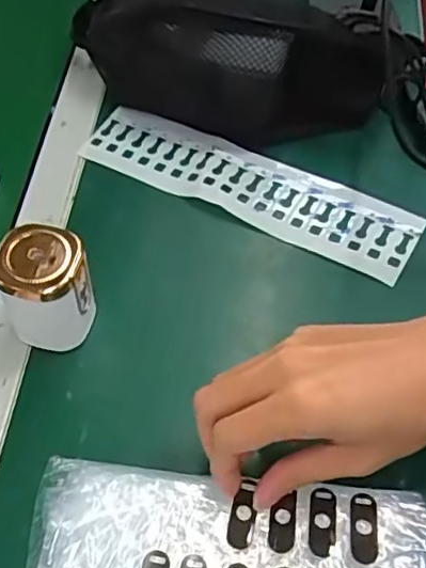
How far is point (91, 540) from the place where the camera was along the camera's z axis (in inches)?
12.93

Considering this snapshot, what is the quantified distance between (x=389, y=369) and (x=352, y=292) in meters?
0.172

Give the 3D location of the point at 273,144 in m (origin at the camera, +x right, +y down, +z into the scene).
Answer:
(0.053, -0.121, 0.576)

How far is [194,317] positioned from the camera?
0.461 meters

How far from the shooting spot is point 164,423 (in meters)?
0.420

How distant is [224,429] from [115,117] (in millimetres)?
368

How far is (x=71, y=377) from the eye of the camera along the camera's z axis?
1.401 feet

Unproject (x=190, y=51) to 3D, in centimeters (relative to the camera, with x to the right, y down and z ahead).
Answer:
(-2.0, -19.8, 56.9)

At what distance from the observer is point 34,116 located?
125.3 cm

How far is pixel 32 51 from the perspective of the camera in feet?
3.814

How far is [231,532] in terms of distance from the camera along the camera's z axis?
1.094 feet

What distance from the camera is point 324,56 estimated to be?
0.548 m

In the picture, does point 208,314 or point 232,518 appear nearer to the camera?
point 232,518

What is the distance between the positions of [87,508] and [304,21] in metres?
0.399

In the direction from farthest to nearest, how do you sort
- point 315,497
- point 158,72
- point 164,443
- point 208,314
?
point 158,72 → point 208,314 → point 164,443 → point 315,497

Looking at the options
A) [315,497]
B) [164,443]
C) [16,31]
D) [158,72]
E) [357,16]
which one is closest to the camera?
[315,497]

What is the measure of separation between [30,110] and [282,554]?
110.8 cm

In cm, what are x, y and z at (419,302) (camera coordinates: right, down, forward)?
(14.8, 1.5, 46.1)

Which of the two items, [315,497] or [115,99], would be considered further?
[115,99]

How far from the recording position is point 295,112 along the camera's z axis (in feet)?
1.893

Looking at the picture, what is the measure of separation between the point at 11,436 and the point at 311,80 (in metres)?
0.384

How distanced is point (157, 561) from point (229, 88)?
409 millimetres

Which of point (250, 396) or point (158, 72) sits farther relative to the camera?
point (158, 72)
